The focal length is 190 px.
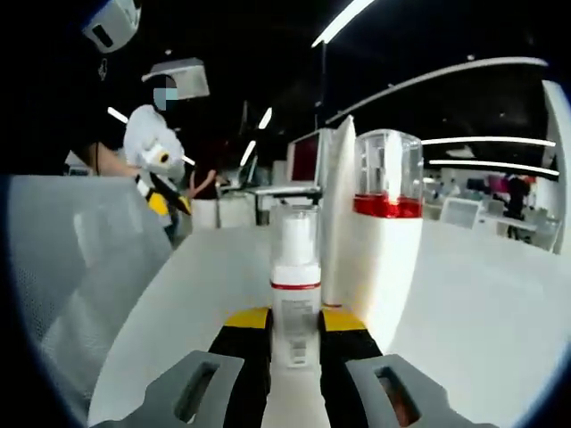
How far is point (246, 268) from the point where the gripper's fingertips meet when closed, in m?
0.20

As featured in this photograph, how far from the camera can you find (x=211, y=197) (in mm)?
1895

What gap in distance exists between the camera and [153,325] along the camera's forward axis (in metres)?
0.13

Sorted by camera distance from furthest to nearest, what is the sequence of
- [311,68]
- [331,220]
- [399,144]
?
[311,68]
[331,220]
[399,144]

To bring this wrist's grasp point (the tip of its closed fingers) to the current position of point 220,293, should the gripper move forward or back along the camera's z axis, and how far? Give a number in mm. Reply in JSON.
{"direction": "forward", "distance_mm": 90}

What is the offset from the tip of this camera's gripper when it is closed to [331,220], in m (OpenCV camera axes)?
(0.014, -0.058, 0.012)

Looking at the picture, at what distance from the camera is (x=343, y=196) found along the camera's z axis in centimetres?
13.1

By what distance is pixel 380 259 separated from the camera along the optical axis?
9.5cm

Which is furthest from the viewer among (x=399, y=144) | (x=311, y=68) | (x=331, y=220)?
(x=311, y=68)

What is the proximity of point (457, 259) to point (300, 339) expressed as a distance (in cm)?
41.7

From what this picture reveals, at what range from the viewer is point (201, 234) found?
1.676 feet

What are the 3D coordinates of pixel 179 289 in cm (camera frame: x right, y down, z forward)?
(-16.2, 9.1, 21.4)

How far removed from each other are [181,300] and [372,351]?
0.22 metres

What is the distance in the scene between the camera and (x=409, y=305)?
0.19 metres

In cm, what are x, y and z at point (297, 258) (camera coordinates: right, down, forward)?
(0.0, 1.8, 9.9)

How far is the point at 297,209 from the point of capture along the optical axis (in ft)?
0.34

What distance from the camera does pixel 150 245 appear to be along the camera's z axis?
1.005 feet

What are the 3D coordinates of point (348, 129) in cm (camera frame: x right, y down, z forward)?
(3.7, -6.8, 12.2)

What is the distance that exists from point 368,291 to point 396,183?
0.211ft

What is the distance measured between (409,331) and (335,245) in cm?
12.5

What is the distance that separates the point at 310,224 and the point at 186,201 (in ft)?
1.29

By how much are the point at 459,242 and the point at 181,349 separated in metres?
0.68

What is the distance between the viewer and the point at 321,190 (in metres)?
0.76

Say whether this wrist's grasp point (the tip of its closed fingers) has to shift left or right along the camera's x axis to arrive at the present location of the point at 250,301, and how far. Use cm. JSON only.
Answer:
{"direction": "left", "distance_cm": 6.7}

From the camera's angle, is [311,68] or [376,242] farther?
[311,68]

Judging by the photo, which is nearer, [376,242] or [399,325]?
[376,242]

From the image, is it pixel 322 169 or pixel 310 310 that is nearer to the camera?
pixel 310 310
